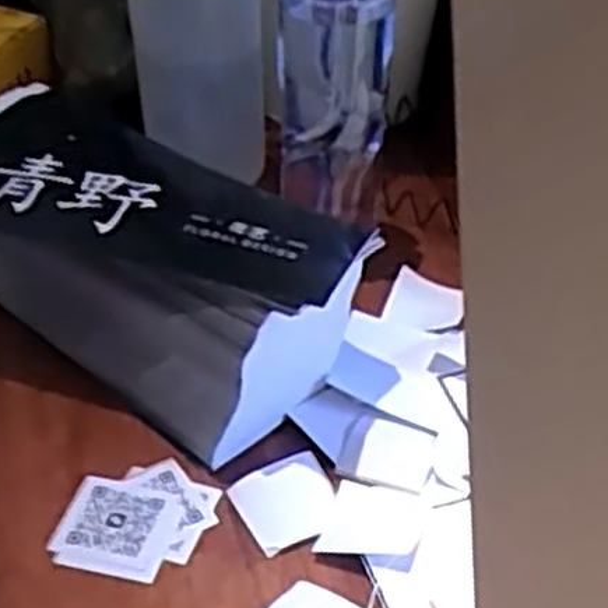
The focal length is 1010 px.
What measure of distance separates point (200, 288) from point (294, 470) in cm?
9.6

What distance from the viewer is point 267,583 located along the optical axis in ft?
1.39

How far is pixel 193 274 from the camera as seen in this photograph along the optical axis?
1.470 feet

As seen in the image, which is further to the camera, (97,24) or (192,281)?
(97,24)

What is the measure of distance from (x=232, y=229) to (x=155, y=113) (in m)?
0.15

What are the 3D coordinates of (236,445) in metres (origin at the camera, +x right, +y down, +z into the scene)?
(-0.032, 0.067, 0.474)

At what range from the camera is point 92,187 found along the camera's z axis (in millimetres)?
489

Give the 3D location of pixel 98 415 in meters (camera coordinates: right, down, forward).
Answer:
(-0.100, 0.055, 0.498)

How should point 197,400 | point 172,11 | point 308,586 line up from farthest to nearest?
point 172,11
point 197,400
point 308,586

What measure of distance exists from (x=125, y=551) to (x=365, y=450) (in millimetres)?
122

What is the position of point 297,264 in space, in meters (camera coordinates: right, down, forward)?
(-0.003, -0.016, 0.448)

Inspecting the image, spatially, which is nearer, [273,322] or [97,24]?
[273,322]

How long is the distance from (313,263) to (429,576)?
0.14m

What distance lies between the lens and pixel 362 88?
0.55 m

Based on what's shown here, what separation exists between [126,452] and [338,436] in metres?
0.10

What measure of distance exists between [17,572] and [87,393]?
0.361 feet

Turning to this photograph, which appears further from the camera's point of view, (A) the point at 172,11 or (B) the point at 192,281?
(A) the point at 172,11

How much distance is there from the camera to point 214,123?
23.65 inches

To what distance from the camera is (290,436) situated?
1.607ft

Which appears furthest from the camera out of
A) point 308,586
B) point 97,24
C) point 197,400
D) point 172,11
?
point 97,24

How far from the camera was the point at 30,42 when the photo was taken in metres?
0.66

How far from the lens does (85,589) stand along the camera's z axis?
423 mm

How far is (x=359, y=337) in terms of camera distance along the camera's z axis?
542 millimetres
